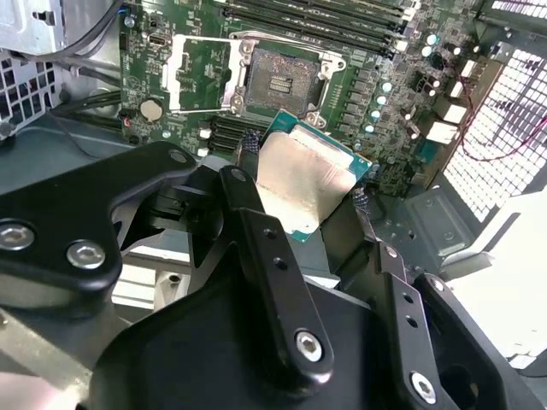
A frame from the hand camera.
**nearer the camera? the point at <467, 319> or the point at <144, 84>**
The point at <467, 319>.

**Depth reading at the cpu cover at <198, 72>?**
About 30.2 centimeters.

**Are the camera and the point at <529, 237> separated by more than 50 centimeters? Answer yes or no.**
No.

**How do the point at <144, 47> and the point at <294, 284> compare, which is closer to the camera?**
The point at <294, 284>.

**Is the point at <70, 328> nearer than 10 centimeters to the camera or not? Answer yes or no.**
Yes.

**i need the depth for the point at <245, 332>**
About 6.6 centimeters.

